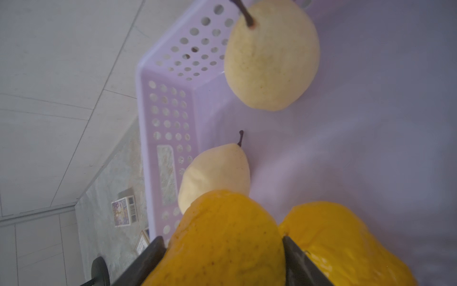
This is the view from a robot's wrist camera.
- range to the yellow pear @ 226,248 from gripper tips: 2.8cm
